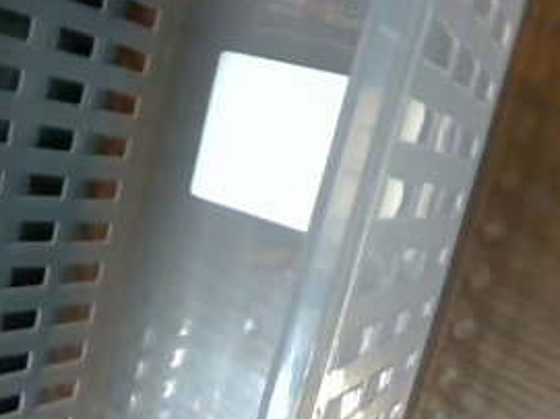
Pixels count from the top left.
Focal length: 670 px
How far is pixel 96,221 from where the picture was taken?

21.9 cm

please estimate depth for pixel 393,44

17.3 cm

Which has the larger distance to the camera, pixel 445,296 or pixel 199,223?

Pixel 199,223

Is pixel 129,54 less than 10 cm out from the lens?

No

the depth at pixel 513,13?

16.6 cm

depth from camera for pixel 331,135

18.8 cm

